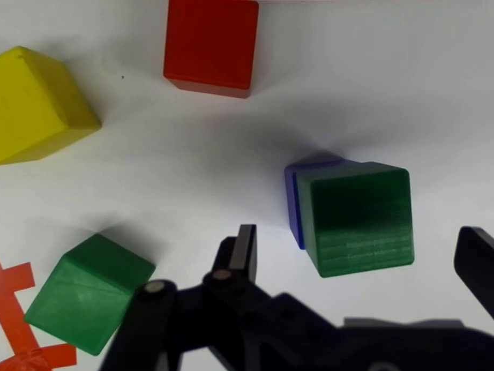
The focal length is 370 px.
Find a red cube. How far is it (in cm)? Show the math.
Position in the image: (210, 43)
Endpoints: (165, 42), (254, 49)
Size in pixels = sqrt((254 - 165)**2 + (49 - 42)**2) = 89 px
Physical size ~ 5.0 cm
Distance from the camera = focal length * physical size / size in pixels = 370 * 5.0 / 89 = 20.8 cm
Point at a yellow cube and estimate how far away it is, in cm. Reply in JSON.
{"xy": [15, 108], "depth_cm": 20.2}
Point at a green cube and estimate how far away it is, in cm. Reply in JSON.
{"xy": [363, 225], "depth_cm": 17.9}
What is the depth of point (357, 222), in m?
0.178
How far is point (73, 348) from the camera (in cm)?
27.5
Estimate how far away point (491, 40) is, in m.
0.276
